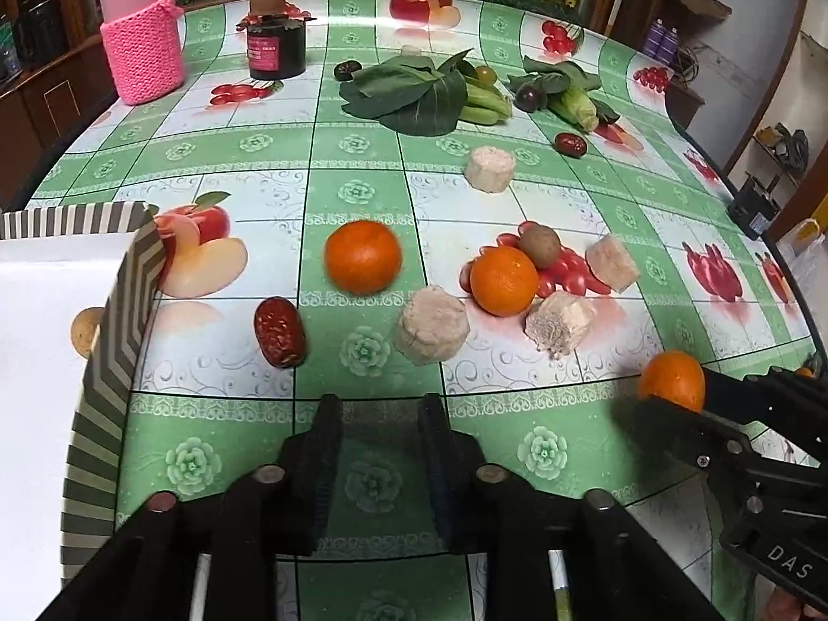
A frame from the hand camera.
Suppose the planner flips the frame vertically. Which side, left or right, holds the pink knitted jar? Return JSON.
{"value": "left"}

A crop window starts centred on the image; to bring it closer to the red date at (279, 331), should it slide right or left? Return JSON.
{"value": "left"}

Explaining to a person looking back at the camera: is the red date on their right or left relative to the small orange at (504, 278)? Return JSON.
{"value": "right"}

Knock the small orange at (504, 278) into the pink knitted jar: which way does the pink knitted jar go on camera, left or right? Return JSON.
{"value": "left"}

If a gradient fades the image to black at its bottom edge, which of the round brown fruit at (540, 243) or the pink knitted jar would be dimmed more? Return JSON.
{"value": "the round brown fruit"}

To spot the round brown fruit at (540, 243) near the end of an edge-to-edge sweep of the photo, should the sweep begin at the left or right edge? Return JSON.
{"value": "left"}

